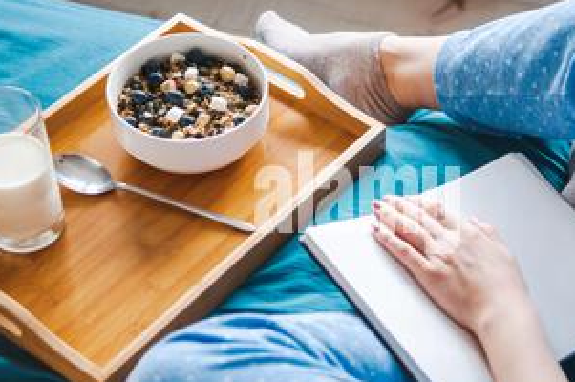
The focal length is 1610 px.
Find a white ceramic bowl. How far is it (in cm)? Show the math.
Location: (190, 148)
Edges: (107, 102), (270, 113)
Span in pixels = √((270 - 107)² + (113 - 102)²) = 163 px
Physical span ≈ 14.0 cm
Depth = focal length × physical span / span in pixels = 1610 × 14.0 / 163 = 138.3 cm
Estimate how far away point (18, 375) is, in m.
1.309
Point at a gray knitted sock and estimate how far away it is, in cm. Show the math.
Location: (339, 63)
Edges: (262, 16), (409, 111)
Span in pixels = √((409 - 262)² + (111 - 16)²) = 175 px
Physical span ≈ 17.3 cm
Depth = focal length × physical span / span in pixels = 1610 × 17.3 / 175 = 159.2 cm
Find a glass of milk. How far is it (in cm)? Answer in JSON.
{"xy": [12, 169], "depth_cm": 131.5}
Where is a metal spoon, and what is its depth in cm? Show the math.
Location: (104, 182)
Edges: (56, 165), (255, 230)
Span in pixels = √((255 - 56)² + (230 - 165)²) = 209 px
Physical span ≈ 18.3 cm
Depth = focal length × physical span / span in pixels = 1610 × 18.3 / 209 = 141.0 cm
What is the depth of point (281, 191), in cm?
141.3
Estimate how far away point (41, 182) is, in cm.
131.1
